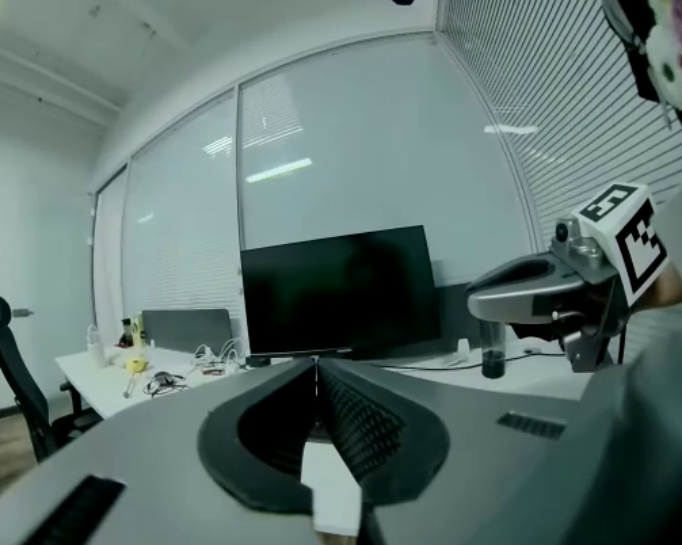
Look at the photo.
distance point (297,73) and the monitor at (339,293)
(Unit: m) Roughly 1.270 m in a straight line.
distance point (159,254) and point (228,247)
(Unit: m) Roughly 0.630 m in a straight line.
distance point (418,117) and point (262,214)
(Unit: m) Roughly 0.845 m in a straight line.
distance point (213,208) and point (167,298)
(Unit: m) Roughly 0.649 m in a straight line.
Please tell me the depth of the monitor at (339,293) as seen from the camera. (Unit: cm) The camera is 62.0 cm from the monitor at (339,293).
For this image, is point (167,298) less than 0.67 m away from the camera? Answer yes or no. no
